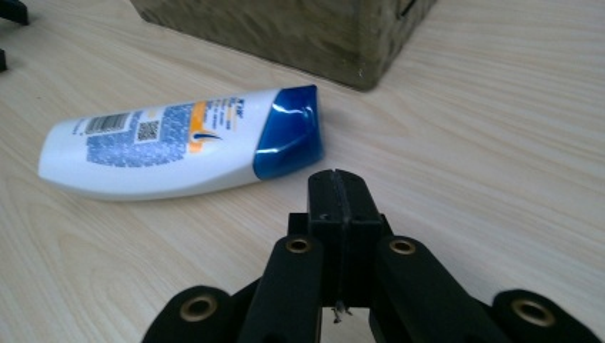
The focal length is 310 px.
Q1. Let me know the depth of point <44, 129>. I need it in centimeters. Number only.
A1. 24.7

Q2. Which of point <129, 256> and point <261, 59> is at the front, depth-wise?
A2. point <129, 256>

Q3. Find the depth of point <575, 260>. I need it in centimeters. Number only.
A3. 13.7

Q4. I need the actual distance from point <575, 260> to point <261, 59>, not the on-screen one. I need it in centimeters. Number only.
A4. 22.9

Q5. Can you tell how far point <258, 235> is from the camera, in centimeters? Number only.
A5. 17.0

